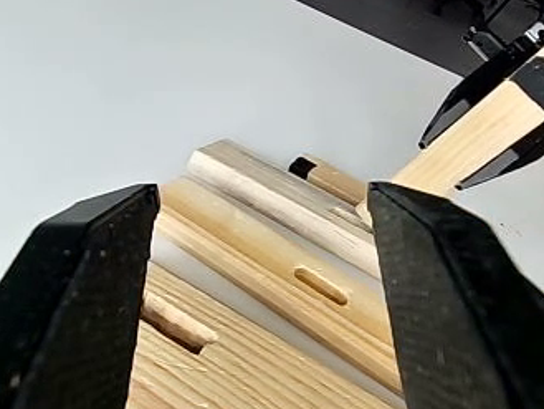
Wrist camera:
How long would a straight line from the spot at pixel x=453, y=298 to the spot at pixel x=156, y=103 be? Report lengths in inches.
14
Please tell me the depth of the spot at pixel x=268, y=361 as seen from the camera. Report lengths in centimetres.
22
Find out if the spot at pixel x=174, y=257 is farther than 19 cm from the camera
yes
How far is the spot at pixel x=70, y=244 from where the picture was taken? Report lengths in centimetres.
7
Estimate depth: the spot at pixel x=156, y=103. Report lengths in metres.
0.39
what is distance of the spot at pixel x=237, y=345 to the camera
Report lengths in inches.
9
